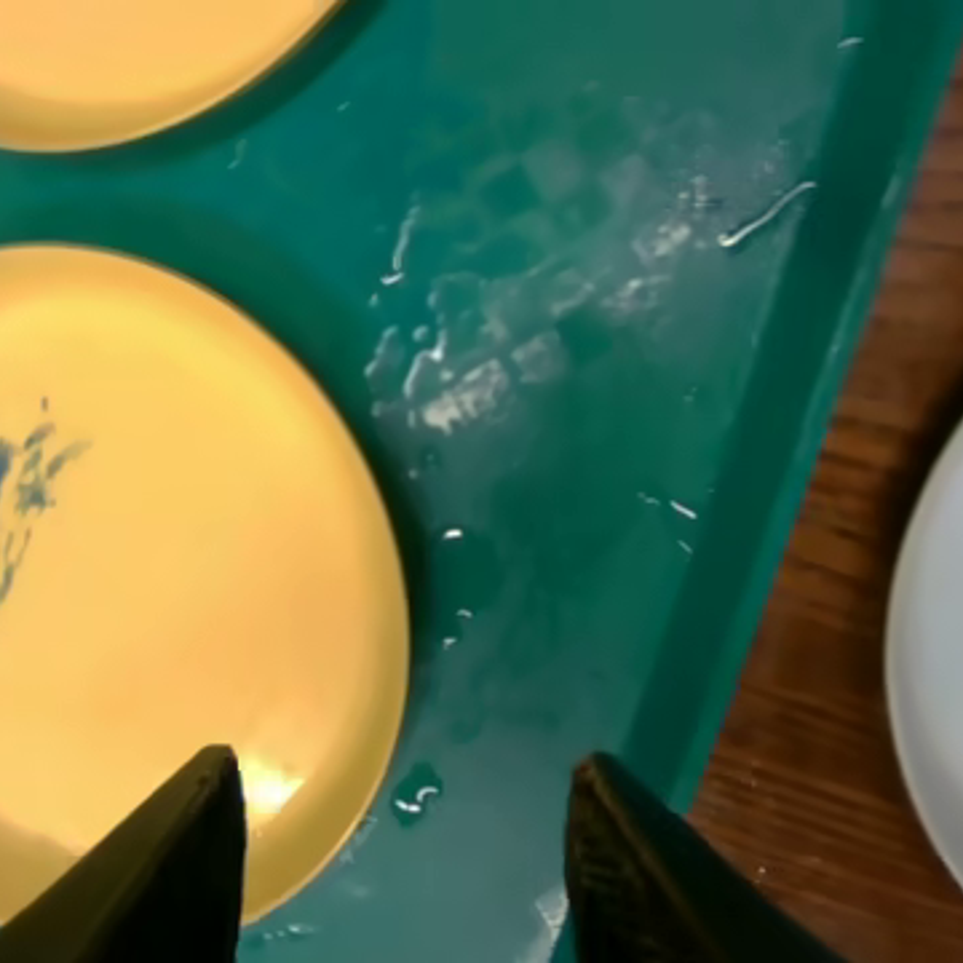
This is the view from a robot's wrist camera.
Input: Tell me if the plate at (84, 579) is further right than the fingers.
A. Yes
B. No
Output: B. No
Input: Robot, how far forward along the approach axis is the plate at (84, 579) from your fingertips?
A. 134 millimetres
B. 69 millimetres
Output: A. 134 millimetres
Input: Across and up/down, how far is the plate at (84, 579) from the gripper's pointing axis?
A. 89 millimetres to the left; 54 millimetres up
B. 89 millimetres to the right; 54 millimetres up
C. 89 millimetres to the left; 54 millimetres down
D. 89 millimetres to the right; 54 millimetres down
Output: C. 89 millimetres to the left; 54 millimetres down
